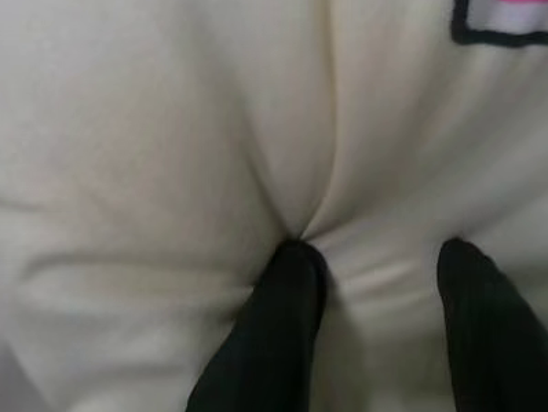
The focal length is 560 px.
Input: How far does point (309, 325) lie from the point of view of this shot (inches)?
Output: It's roughly 3.3 inches from the lens.
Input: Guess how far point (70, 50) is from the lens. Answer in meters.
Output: Its depth is about 0.078 meters.
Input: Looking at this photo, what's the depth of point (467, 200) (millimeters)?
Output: 94 millimeters, roughly.
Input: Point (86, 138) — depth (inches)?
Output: I'd say 3.2 inches.
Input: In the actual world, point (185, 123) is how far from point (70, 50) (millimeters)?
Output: Just about 18 millimeters.
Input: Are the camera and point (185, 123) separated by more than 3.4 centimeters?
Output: Yep
